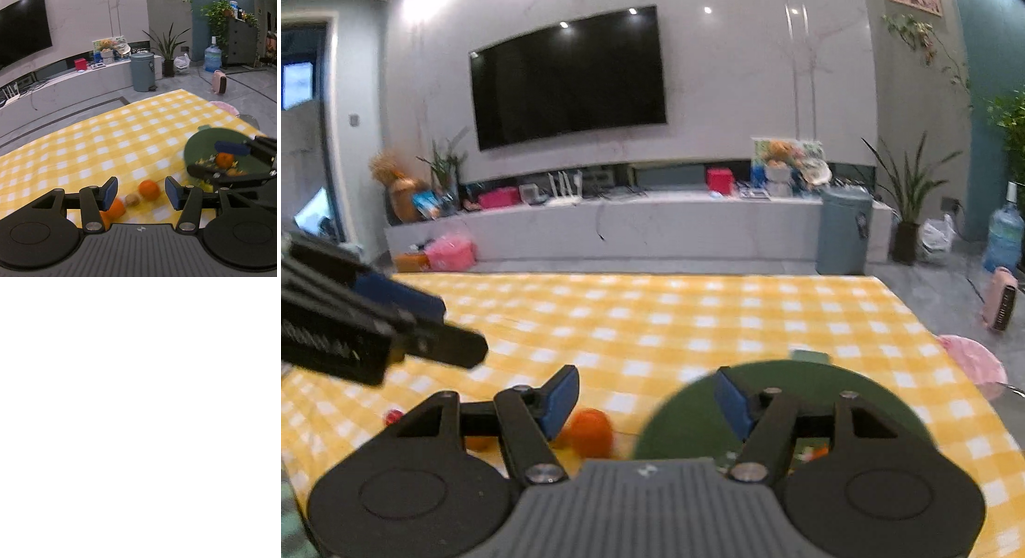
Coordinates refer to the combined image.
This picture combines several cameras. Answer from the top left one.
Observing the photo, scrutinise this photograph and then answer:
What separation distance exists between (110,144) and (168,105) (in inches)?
10.98

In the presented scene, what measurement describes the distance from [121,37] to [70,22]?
25.40 inches

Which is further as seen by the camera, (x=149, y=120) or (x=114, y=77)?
(x=114, y=77)

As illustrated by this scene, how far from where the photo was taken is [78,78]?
1487mm

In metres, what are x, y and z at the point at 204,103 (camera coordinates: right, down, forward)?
(0.264, -0.143, 0.589)

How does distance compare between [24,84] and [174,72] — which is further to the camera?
[174,72]

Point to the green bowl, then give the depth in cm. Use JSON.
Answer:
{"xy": [200, 138], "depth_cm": 34.2}

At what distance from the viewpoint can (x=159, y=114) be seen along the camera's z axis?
0.556m

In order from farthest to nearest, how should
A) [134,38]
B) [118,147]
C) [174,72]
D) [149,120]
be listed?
[174,72]
[134,38]
[149,120]
[118,147]

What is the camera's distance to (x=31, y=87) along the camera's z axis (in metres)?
1.450

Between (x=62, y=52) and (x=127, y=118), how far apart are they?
1520 millimetres

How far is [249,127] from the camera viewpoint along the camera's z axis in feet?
1.470

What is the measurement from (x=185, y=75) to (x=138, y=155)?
6.527 ft

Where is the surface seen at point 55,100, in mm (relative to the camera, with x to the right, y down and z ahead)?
(-883, -408, 1488)

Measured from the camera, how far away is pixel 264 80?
198.3cm

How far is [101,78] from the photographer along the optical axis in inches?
63.16

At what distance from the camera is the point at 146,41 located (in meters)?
1.823

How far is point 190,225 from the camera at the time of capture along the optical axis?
0.200 ft
